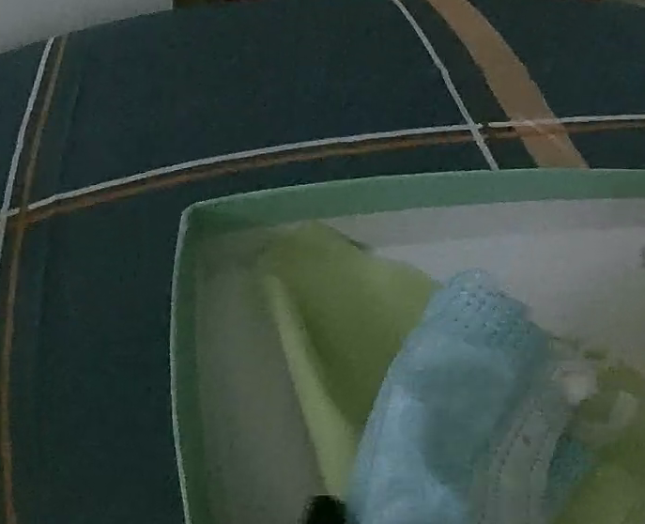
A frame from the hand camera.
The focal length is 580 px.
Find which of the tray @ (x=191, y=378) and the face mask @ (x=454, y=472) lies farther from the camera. tray
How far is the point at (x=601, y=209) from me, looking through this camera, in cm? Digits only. 20.1
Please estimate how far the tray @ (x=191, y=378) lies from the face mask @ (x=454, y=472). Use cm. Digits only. 8.9
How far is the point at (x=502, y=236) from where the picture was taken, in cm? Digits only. 19.9
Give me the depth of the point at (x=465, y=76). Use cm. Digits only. 26.9
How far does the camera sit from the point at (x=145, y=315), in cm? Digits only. 18.3
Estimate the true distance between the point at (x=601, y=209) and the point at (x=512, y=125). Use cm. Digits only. 6.5
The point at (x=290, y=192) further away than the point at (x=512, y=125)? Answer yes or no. no
